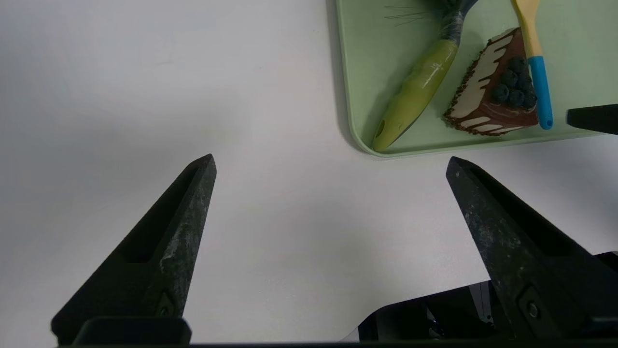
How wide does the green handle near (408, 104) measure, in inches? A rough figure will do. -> 1 in
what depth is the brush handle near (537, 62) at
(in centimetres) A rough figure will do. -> 32 cm
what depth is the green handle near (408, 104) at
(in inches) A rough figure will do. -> 11 in
